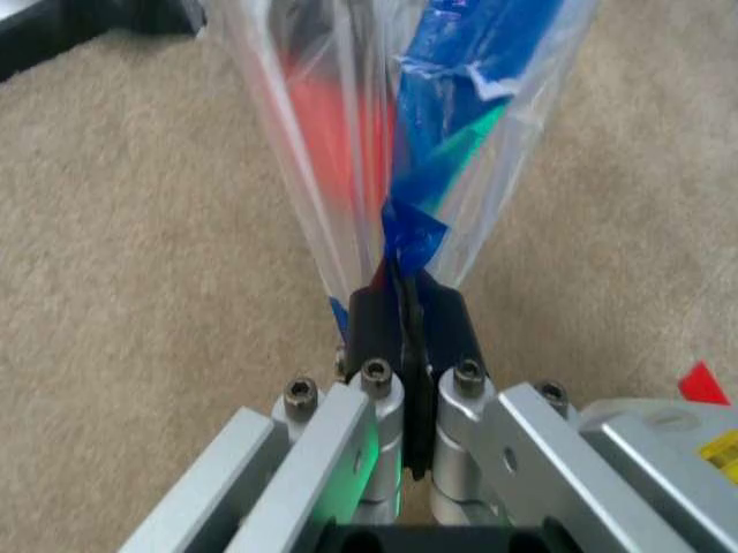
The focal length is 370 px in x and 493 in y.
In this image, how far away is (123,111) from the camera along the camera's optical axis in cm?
47.7

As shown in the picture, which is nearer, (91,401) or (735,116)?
(91,401)

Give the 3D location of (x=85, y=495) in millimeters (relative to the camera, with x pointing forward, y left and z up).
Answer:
(369, 278, -160)

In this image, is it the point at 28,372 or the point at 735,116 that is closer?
the point at 28,372

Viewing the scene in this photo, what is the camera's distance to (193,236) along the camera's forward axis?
1.458ft

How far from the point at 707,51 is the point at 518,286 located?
1.602 ft

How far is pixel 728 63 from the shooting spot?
60.3 cm

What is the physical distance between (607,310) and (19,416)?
67.0 centimetres

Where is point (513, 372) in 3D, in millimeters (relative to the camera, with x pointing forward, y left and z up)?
(435, -173, -80)

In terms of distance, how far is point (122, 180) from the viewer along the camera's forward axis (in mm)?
454

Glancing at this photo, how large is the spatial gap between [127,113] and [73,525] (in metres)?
0.361

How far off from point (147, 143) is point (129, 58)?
10.6 cm

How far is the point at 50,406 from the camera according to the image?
0.384 metres

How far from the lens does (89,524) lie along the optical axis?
1.191ft

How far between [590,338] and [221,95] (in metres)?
0.529

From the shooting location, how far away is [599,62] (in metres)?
0.579

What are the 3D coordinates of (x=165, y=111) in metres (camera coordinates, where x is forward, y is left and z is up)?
(0.483, 0.261, 0.166)

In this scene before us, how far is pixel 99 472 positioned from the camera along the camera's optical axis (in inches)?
14.75

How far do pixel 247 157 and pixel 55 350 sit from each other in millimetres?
264

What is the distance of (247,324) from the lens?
42.4 cm
